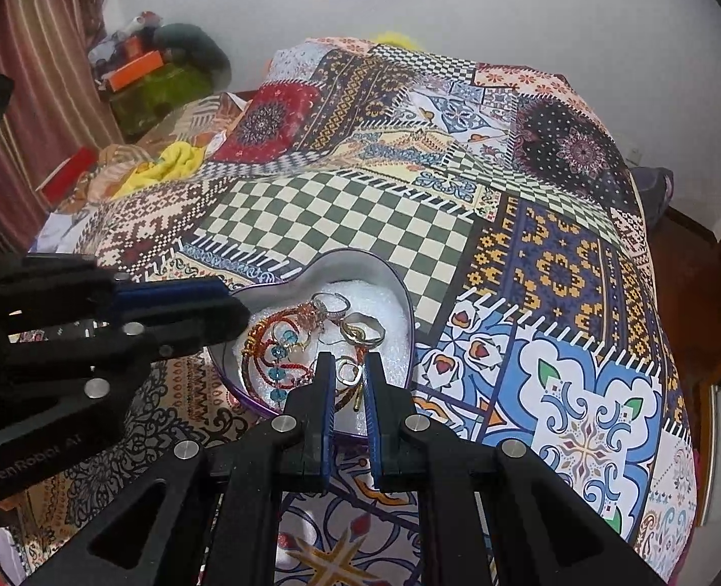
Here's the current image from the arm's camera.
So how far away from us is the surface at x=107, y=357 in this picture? About 65 mm.
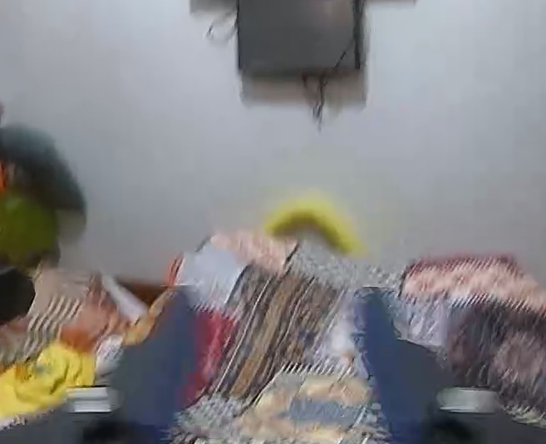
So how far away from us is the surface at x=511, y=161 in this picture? About 1505 mm.
